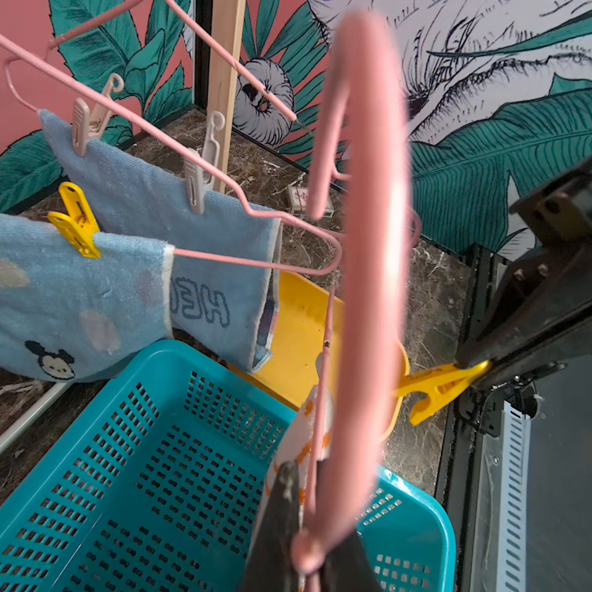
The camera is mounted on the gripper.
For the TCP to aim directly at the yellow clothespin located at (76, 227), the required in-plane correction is 14.4 cm left and 2.4 cm up.
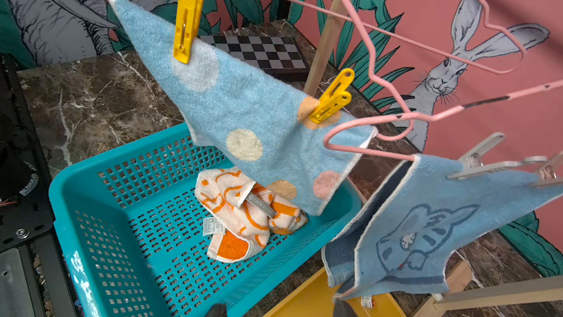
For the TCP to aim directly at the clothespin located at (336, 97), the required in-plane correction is 5.0 cm right and 5.7 cm up.
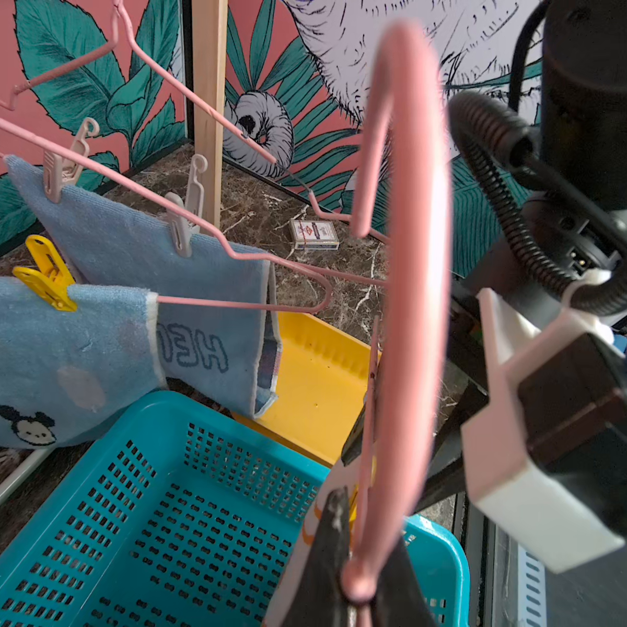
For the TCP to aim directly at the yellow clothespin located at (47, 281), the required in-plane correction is 18.6 cm left and 0.2 cm up.
